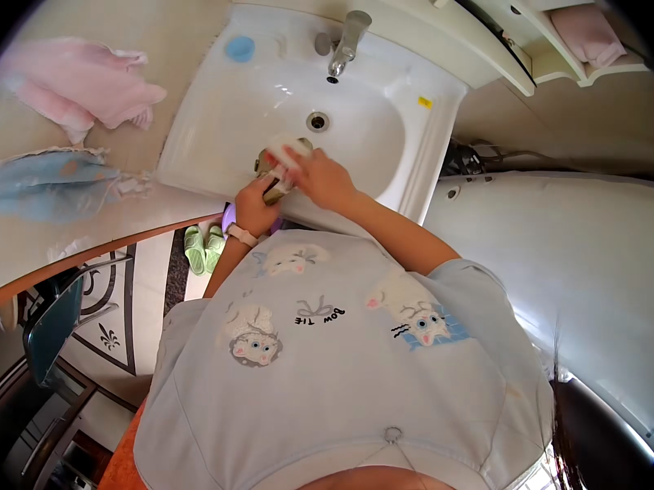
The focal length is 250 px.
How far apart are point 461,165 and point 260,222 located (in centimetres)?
68.8

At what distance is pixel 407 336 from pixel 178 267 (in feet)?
4.74

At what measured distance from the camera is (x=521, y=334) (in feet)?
0.59

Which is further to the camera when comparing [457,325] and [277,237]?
[277,237]

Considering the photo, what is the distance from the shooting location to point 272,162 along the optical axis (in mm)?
412

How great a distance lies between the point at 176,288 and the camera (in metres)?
1.30

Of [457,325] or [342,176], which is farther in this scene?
[342,176]

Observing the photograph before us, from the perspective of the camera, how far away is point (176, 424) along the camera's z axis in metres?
0.13

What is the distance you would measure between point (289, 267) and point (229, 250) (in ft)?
0.47

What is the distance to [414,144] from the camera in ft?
1.74

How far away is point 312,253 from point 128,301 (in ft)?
5.52

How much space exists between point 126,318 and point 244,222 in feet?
5.49

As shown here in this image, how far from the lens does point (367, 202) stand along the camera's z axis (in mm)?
376

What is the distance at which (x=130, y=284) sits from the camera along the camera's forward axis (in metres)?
1.26

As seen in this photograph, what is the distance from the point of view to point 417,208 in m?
0.54

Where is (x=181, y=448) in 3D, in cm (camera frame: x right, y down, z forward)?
(-11.0, 14.9, 11.5)

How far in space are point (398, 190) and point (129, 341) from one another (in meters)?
1.98

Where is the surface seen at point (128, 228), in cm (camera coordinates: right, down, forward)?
(-44.2, -4.6, 42.8)

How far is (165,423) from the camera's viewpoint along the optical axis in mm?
131

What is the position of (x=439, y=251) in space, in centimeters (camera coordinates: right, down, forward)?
(15.7, 0.7, 32.6)
